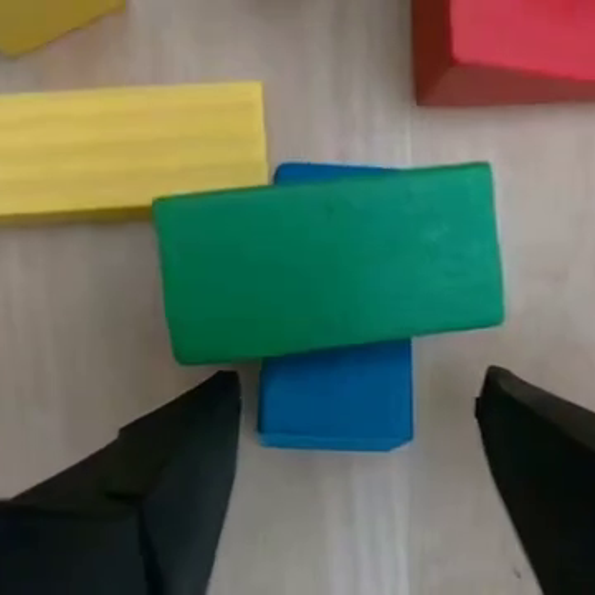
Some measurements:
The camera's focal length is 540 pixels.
> What two moves in the plane at right angles to the fingers would put the TCP in line with the ridged yellow block at [80, 149]?
(A) left 6 cm, up 5 cm
(B) left 6 cm, down 5 cm
(C) right 6 cm, up 5 cm
(D) right 6 cm, down 5 cm
(A) left 6 cm, up 5 cm
> In the wrist image, what vertical offset does the green block at [328, 261] have from the end effector's pointing axis?
(A) down 3 cm
(B) up 3 cm
(B) up 3 cm
> Find: distance between gripper tips and the blue block at [337, 394]. No need to be exact.
1 cm.
